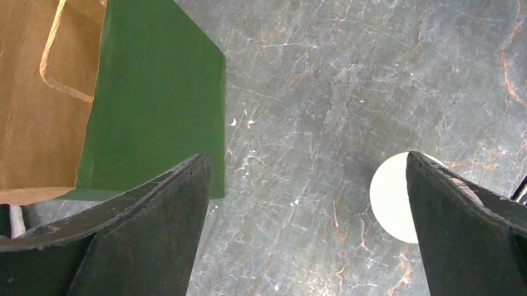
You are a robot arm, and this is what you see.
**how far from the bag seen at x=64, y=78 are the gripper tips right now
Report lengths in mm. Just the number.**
344

